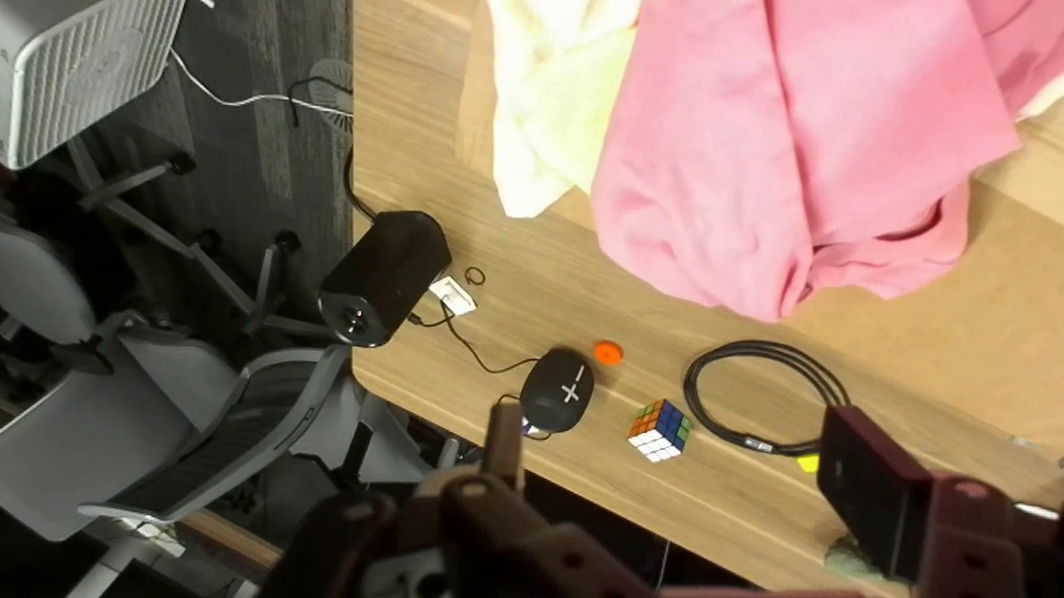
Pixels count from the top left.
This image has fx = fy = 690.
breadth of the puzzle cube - 82mm
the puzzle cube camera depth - 986mm
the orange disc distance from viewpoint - 976mm
